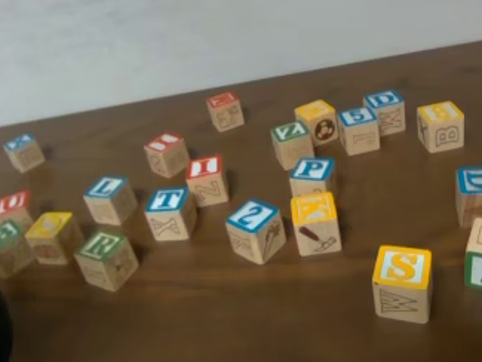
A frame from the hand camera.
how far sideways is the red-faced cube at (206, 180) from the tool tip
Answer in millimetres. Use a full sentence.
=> To line the gripper up with the red-faced cube at (206, 180), it needs to move 35 mm to the left.
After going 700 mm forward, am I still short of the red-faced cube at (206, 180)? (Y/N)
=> N
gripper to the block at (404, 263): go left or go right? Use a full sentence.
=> Compared with the jaws, the block at (404, 263) is off to the right.
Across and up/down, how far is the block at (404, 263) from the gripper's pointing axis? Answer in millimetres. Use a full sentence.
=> To line the gripper up with the block at (404, 263) in its own frame, it should move 90 mm to the right and 103 mm down.
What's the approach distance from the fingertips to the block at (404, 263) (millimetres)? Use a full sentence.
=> In the pointing direction, the distance still to close between the jaws and the block at (404, 263) is 155 mm.
